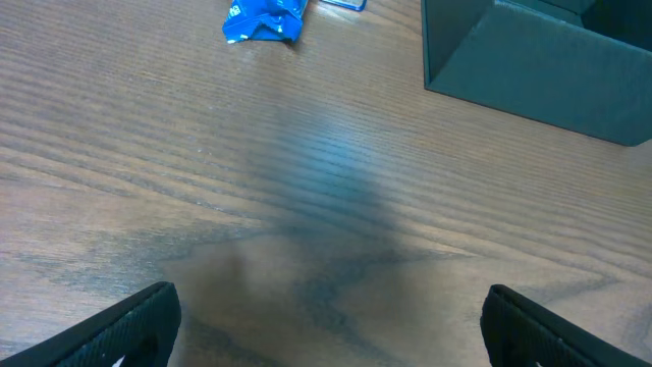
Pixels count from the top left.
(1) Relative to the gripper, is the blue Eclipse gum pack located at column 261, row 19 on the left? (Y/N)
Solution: Y
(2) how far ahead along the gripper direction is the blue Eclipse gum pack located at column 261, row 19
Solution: 184 millimetres
